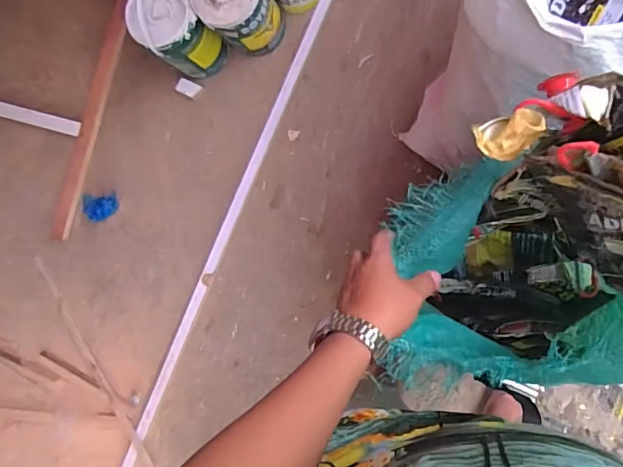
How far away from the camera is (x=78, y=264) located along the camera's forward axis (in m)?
1.589

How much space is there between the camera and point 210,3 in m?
1.290

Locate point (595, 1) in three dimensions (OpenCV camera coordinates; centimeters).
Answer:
(34.7, -28.4, 58.1)

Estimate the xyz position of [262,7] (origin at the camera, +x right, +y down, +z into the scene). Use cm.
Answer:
(-11.6, -57.6, 133.2)

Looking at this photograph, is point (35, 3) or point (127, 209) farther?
point (35, 3)

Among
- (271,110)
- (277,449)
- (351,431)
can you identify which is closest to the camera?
(277,449)

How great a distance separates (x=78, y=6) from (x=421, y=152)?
122.5 cm

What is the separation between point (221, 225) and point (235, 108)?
1.096 feet

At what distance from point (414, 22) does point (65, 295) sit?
1265 mm

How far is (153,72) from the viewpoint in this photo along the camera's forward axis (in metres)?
1.537

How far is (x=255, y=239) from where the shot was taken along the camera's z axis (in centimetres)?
143.7

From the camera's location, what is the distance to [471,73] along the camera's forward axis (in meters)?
0.745

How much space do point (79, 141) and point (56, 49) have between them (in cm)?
34.6

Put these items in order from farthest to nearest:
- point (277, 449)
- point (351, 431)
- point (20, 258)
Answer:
point (20, 258)
point (351, 431)
point (277, 449)

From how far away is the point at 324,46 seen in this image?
4.642 feet

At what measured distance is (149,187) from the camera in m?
1.531

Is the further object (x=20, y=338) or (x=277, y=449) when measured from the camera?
(x=20, y=338)

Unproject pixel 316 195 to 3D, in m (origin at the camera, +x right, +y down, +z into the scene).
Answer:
(0.021, -0.105, 1.409)

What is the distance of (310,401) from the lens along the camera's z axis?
0.419 m

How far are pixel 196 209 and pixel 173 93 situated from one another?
342 mm

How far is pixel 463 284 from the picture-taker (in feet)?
2.642

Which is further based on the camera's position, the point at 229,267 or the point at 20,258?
the point at 20,258

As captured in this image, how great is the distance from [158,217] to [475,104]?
3.361 ft
